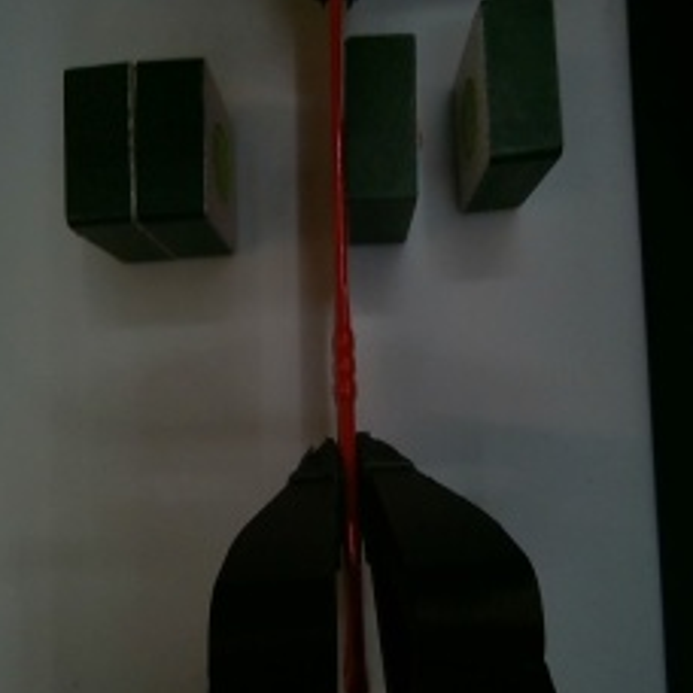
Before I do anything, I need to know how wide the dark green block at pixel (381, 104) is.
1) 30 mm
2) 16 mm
2
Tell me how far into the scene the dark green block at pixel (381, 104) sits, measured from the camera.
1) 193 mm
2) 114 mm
2
